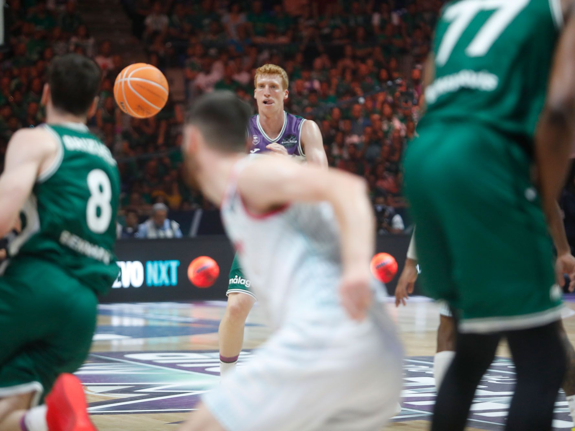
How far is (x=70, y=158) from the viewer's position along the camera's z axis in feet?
20.4

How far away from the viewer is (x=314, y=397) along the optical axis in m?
4.56

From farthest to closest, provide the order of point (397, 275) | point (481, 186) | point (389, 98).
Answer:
point (389, 98) > point (397, 275) > point (481, 186)

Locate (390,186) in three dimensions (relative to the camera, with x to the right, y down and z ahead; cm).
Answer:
(177, -50, 2952)

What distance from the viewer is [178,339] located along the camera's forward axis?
17.7 m

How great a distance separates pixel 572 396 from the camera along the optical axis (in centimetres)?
837

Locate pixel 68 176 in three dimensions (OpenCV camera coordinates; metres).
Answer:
(-0.79, -0.14, 6.20)

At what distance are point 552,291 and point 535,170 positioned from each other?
0.38 metres

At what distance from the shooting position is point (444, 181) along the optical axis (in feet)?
15.5

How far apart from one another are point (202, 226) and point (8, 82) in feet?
20.6

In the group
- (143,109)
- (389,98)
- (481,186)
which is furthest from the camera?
(389,98)

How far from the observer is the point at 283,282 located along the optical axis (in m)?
4.78

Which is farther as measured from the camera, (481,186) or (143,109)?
(143,109)

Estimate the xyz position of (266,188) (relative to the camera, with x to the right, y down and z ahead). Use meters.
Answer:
(-0.06, -0.07, 4.65)

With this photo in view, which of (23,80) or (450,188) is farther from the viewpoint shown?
(23,80)

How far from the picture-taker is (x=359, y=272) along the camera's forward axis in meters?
4.33

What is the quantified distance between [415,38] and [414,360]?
24.0 meters

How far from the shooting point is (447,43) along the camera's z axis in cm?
512

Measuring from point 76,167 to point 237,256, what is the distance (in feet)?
14.2

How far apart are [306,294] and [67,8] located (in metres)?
31.5

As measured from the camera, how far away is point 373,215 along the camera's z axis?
26649 millimetres

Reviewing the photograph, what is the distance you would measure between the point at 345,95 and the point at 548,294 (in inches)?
1164
